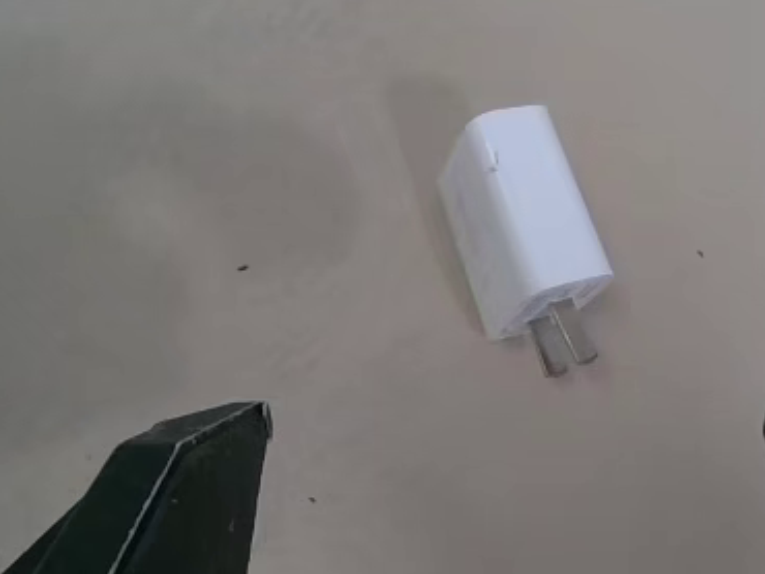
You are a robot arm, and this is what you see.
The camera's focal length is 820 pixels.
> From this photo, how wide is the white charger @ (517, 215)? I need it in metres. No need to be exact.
0.04 m
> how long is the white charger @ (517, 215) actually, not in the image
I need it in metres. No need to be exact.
0.07 m
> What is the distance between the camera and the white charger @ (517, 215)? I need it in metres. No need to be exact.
0.20 m
